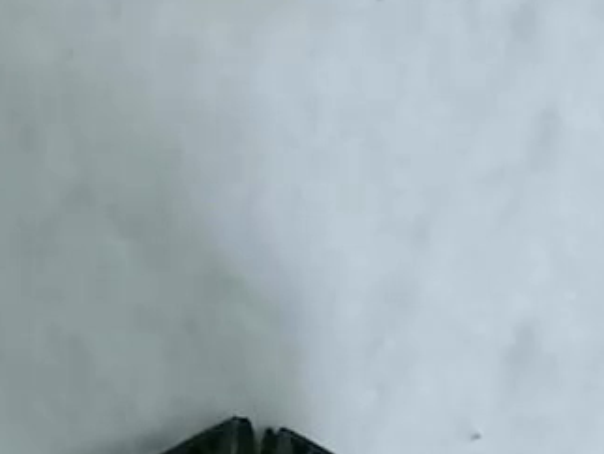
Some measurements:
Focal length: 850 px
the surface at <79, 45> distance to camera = 12.1 centimeters
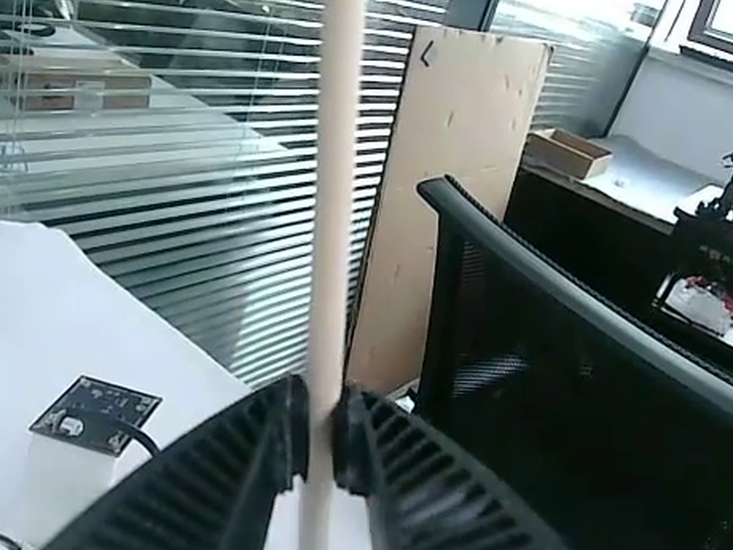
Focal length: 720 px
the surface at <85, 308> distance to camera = 60.2 centimeters
